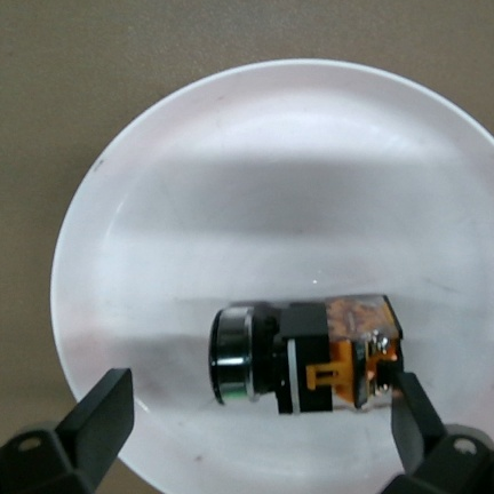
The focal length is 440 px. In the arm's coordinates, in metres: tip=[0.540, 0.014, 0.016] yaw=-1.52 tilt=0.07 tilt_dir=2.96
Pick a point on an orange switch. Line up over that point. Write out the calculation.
Orange switch: pixel (304, 355)
Spot straight below the gripper: (266, 382)
Gap right in the picture ≈ 0.014 m
Gap up in the picture ≈ 0.016 m
Picture right, in the arm's axes = (cos(yaw), sin(yaw)) = (cos(-1.52), sin(-1.52)) = (0.051, -0.999)
Picture up, in the arm's axes = (-sin(yaw), cos(yaw)) = (0.999, 0.051)
Move = gap right × picture right + gap up × picture up = 0.014 × (0.051, -0.999) + 0.016 × (0.999, 0.051) = (0.017, -0.013) m
Target = tip + move = (0.540, 0.014) + (0.017, -0.013) = (0.557, 0.001) m
Distance to move = √(0.017² + (-0.013)²) = 0.021 m
Already lined up (within 0.02 m)? 0.021 ≥ 0.02, so no
